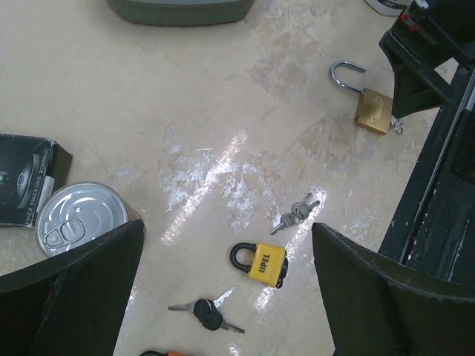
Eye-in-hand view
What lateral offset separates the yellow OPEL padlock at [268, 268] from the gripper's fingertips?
3.9 centimetres right.
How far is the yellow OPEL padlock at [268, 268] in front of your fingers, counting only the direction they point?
6.8 centimetres.
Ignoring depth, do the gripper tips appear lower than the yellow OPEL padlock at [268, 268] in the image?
No.
